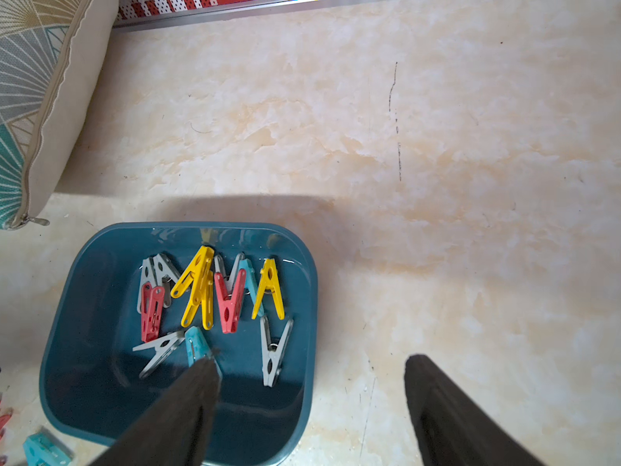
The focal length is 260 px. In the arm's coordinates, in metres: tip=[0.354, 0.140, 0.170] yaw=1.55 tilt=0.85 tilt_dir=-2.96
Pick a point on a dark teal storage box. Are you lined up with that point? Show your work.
Dark teal storage box: at (94, 395)
Where the gripper would land if it went straight down: (345, 354)
Gap right in the picture ≈ -0.227 m
Gap up in the picture ≈ -0.037 m
Picture right, in the arm's axes = (cos(yaw), sin(yaw)) = (cos(1.55), sin(1.55)) = (0.021, 1.000)
Picture up, in the arm's axes = (-sin(yaw), cos(yaw)) = (-1.000, 0.021)
Move = gap right · picture right + gap up · picture up = -0.227 · (0.021, 1.000) + (-0.037) · (-1.000, 0.021) = (0.032, -0.228) m
Goal = tip + move = (0.354, 0.140) + (0.032, -0.228) = (0.386, -0.088) m
Distance to move = √(0.032² + (-0.228)²) = 0.230 m
Lined up (within 0.02 m)? 0.230 ≥ 0.02, so no
